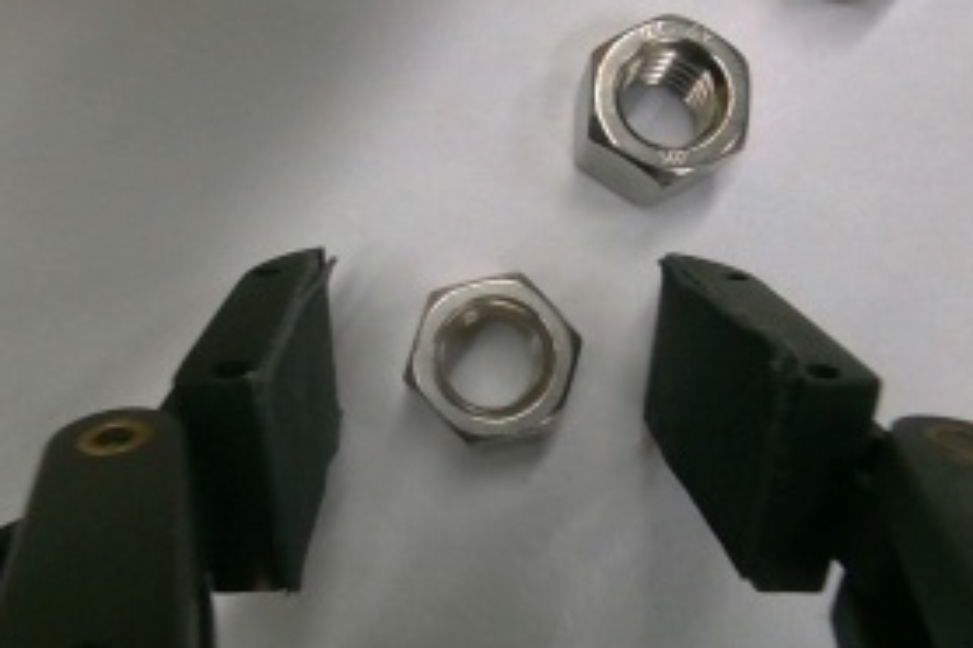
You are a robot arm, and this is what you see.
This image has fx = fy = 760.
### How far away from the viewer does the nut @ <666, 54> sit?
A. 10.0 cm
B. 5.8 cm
A. 10.0 cm

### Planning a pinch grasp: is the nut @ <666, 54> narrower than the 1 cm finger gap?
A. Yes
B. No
B. No

